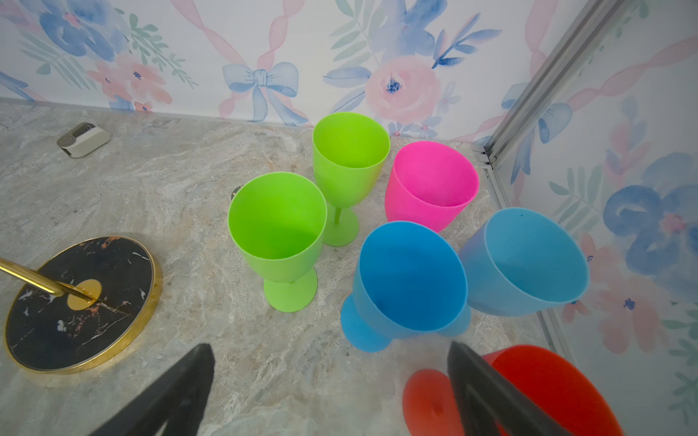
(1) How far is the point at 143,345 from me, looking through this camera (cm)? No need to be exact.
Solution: Its depth is about 29 cm.
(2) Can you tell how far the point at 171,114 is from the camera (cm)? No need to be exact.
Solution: That's 52 cm.
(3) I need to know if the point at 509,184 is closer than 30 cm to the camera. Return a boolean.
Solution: False
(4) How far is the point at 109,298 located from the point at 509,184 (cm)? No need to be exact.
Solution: It's about 70 cm.
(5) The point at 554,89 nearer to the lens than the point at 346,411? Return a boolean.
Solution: False
